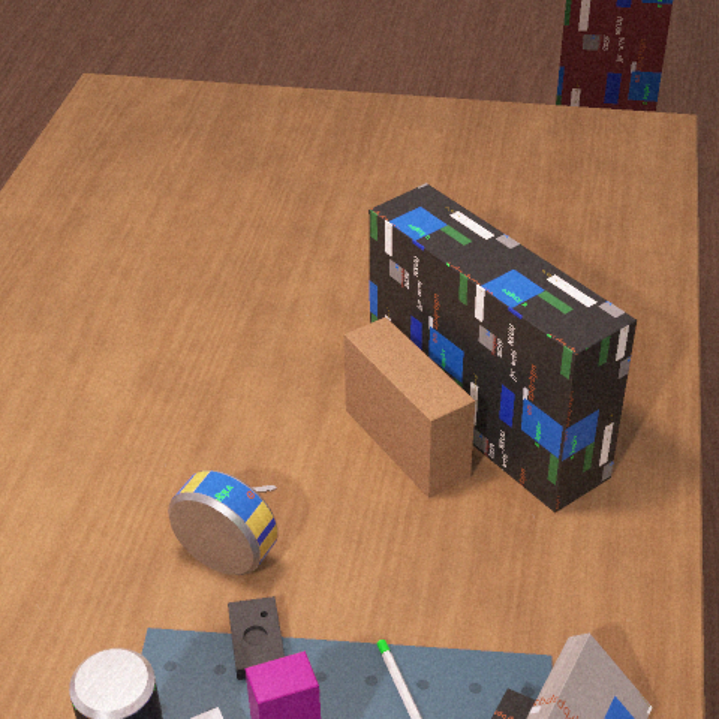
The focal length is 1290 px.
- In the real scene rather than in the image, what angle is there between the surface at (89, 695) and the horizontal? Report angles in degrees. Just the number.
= 1
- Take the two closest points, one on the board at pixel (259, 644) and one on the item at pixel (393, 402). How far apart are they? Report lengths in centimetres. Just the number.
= 16.8
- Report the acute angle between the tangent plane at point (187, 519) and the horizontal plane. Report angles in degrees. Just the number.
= 90
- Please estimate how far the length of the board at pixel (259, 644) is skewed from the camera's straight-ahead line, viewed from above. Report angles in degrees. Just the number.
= 10
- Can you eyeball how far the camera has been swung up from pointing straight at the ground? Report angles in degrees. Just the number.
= 49
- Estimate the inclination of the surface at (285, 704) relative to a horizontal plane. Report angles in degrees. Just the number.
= 89
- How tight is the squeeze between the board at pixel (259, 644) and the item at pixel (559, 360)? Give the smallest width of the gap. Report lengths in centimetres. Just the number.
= 23.7
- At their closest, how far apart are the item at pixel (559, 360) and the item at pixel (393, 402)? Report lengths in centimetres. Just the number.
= 1.6
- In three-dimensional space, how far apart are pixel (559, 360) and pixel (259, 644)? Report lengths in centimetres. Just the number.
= 30.7
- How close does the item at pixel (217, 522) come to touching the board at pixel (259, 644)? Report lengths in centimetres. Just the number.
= 2.4
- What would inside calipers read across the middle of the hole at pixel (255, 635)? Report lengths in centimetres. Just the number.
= 1.8
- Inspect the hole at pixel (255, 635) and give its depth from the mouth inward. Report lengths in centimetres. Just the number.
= 0.5
